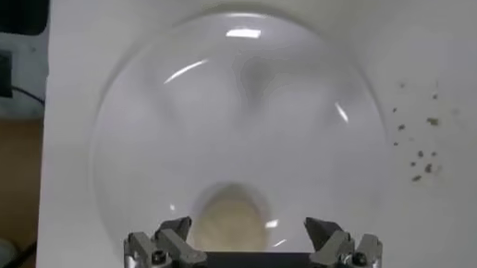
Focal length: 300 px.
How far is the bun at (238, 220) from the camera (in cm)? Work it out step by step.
Actual size: about 7.5 cm
Endpoints: (197, 220), (263, 220)
Size in the image = 263 - 197 = 66 px
Depth = focal length * actual size / size in the image = 300 * 7.5 / 66 = 34.1 cm
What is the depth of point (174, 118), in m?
0.33
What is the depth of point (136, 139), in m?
0.32
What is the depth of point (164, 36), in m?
0.30
